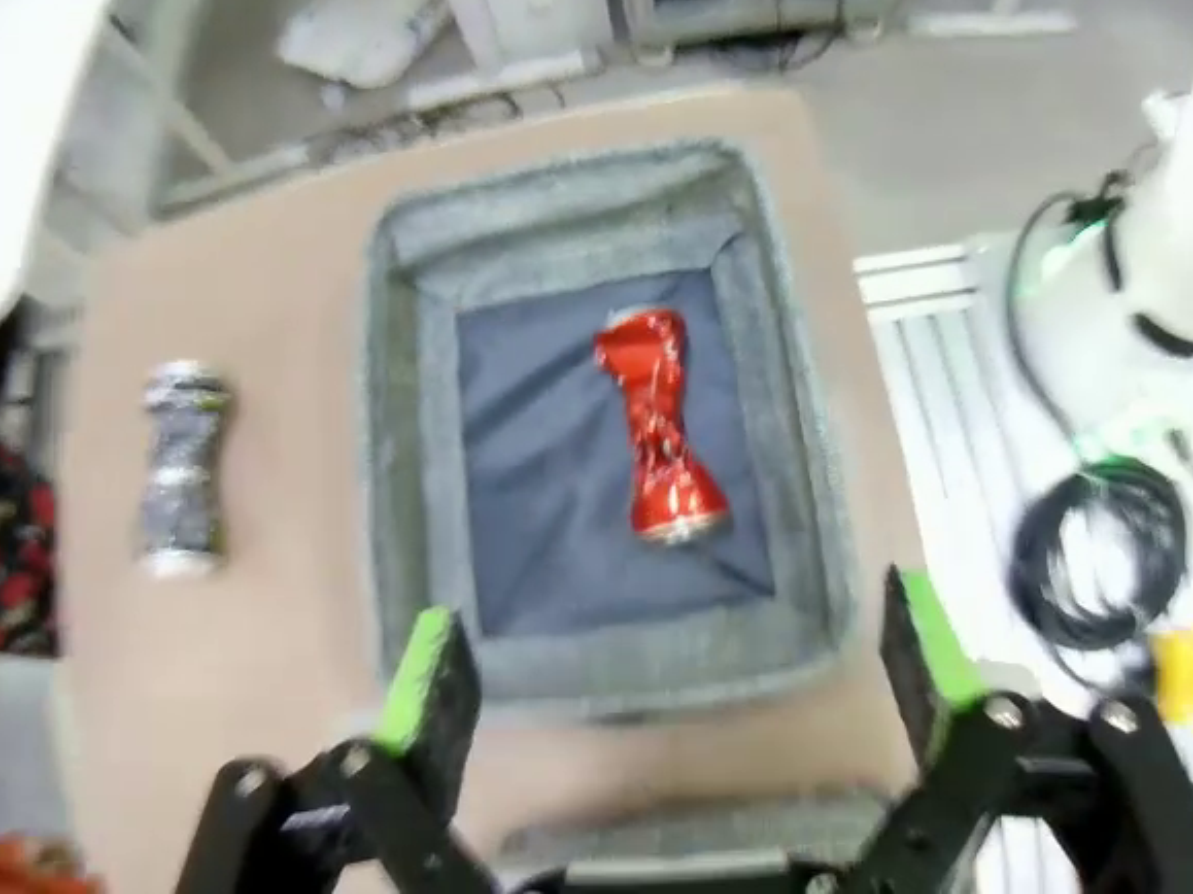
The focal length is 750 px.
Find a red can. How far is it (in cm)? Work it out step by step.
Position in the image: (652, 421)
Edge pixels: (634, 310), (685, 539)
Span in pixels = sqrt((685 - 634)^2 + (539 - 310)^2) = 235 px
Real span ≈ 12.1 cm
Depth = focal length * real span / span in pixels = 750 * 12.1 / 235 = 38.6 cm
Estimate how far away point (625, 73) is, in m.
1.565
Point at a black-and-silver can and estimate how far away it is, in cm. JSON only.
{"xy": [184, 466], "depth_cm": 40.2}
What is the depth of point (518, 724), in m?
0.384
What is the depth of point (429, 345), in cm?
43.9
